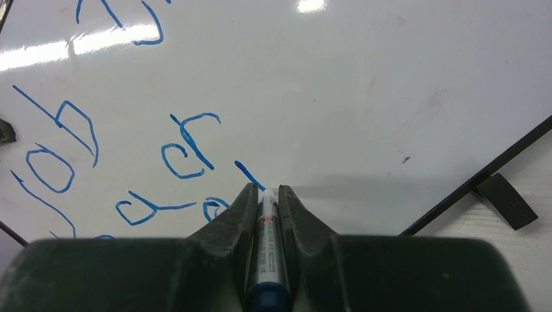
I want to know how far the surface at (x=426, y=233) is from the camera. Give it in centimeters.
17.9 centimetres
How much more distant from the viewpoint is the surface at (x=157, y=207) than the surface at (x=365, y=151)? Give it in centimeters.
3.7 centimetres
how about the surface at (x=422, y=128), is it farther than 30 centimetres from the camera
no
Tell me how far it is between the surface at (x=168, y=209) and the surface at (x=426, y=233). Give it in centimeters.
17.5 centimetres
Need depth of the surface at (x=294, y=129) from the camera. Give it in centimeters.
17.1 centimetres
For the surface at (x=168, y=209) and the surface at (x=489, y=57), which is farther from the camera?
the surface at (x=168, y=209)
